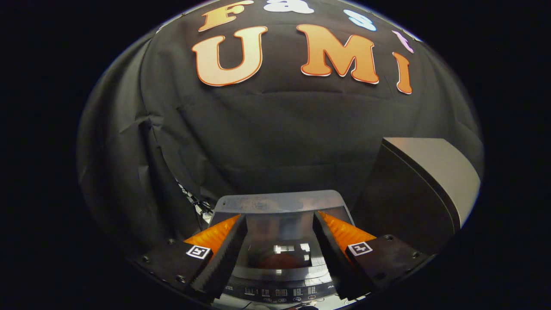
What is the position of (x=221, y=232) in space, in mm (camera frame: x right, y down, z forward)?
(-53, 74, 104)

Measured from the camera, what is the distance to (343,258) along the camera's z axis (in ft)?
0.201

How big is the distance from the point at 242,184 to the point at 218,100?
0.518m

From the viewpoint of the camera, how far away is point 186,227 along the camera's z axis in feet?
2.137

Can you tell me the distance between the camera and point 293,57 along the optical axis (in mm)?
387

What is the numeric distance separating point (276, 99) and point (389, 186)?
0.492 meters

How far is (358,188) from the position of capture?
2.623 feet

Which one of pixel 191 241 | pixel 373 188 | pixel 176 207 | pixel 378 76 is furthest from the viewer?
pixel 176 207

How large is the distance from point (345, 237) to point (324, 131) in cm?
55.0

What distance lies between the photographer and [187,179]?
679 mm

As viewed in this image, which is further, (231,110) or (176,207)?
(176,207)

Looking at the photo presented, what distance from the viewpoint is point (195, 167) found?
0.683 metres

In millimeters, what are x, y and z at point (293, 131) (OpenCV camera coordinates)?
(58, -138, 578)

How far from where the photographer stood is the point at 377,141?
0.598 meters

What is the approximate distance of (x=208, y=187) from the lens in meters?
0.788

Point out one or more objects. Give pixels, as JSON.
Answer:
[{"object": "grey-topped dark box", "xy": [413, 189]}]

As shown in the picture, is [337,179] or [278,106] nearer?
[278,106]

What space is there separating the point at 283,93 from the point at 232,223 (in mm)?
516
